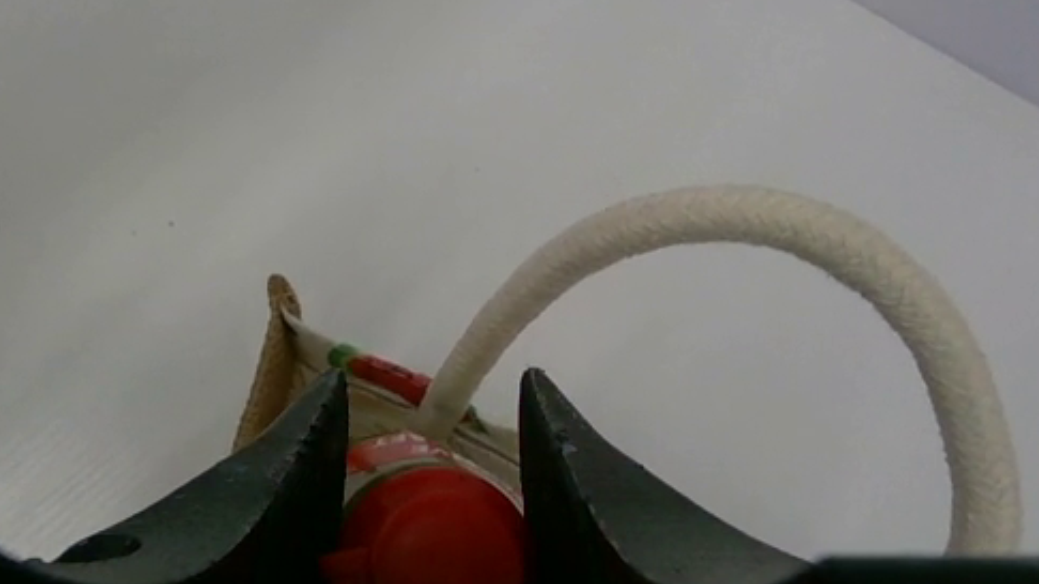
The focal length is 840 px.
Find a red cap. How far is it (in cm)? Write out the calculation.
Position in the image: (424, 574)
Edge pixels: (330, 581), (525, 568)
Apparent span = sqrt((525 - 330)**2 + (581 - 568)**2) = 195 px
Physical span ~ 2.6 cm
Distance = focal length * physical span / apparent span = 840 * 2.6 / 195 = 11.2 cm
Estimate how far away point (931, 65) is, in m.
0.495
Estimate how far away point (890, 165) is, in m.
0.456
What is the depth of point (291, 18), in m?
0.478
